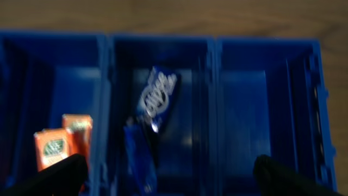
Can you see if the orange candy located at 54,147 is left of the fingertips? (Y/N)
Y

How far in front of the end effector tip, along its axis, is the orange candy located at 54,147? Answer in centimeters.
Roughly 5.8 centimetres.

